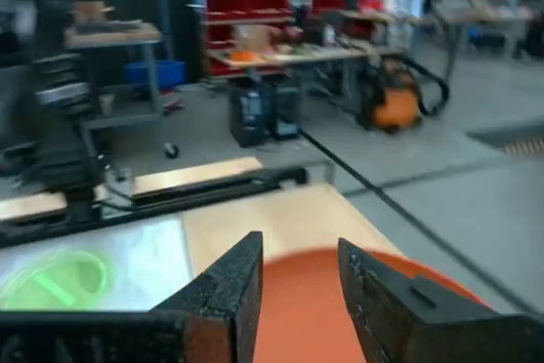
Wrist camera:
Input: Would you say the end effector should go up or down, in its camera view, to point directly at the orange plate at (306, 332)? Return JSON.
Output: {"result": "down"}
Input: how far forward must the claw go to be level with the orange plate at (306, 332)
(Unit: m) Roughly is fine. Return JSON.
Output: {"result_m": 0.10}
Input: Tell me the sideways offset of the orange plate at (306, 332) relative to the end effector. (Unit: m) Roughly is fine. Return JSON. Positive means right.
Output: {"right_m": 0.02}
